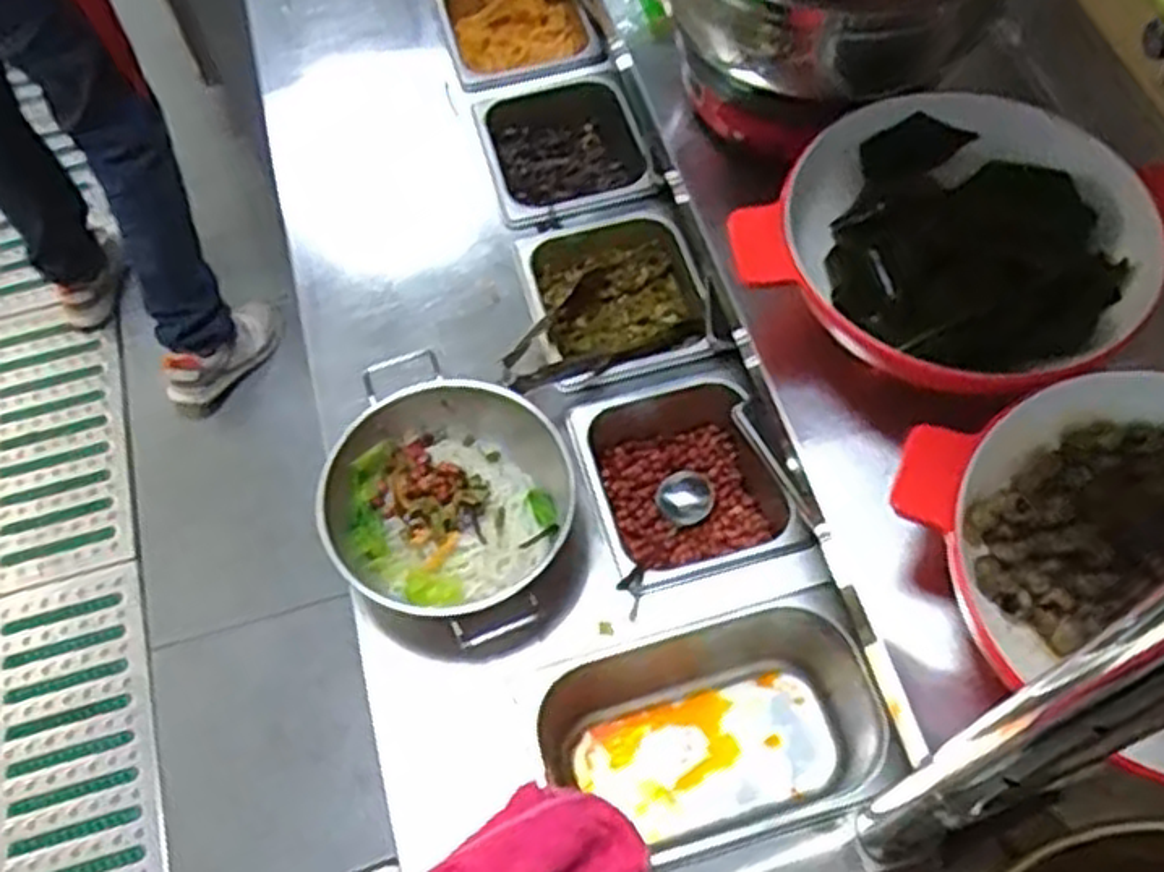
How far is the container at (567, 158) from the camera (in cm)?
105.3
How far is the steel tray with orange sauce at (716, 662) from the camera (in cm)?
76.8
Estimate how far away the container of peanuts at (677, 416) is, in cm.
85.4
